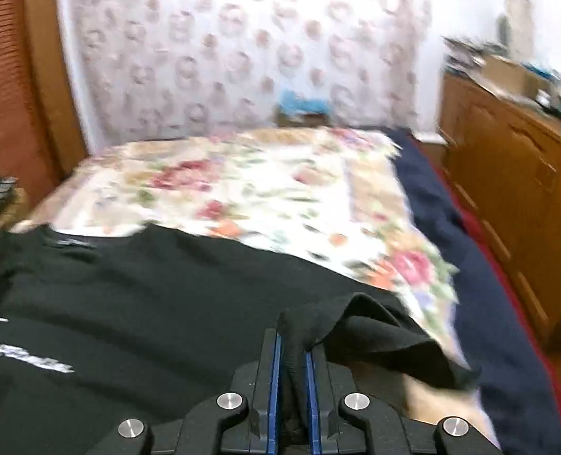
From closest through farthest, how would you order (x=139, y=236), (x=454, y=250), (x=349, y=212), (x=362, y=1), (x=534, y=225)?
1. (x=139, y=236)
2. (x=454, y=250)
3. (x=349, y=212)
4. (x=534, y=225)
5. (x=362, y=1)

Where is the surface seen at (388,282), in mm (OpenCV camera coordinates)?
(90, 45, 261)

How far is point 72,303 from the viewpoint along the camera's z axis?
264mm

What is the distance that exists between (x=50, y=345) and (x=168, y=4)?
77.40 inches

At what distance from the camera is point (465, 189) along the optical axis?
61.95 inches

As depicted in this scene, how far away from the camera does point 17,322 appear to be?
0.243m

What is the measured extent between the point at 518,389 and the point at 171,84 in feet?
6.915

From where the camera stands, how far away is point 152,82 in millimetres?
1788

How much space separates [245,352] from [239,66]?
6.108 ft

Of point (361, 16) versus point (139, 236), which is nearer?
point (139, 236)

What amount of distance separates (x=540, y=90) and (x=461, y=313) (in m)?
1.255

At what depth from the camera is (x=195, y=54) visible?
5.559 feet

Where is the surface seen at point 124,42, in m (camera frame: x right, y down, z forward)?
(-0.974, -1.173, 1.623)

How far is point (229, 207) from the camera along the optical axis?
0.853m

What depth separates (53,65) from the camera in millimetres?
1516

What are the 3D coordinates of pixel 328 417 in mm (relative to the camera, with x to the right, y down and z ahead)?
(12, 47, 70)

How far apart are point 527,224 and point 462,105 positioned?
0.800 metres

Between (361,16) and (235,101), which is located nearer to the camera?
(361,16)

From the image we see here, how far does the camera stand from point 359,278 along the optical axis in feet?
0.882

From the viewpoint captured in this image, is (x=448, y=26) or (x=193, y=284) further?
(x=448, y=26)

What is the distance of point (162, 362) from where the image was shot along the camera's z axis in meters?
0.205

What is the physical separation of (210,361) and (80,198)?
103.5 centimetres

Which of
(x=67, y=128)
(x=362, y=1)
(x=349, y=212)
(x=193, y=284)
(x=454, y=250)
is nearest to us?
(x=193, y=284)
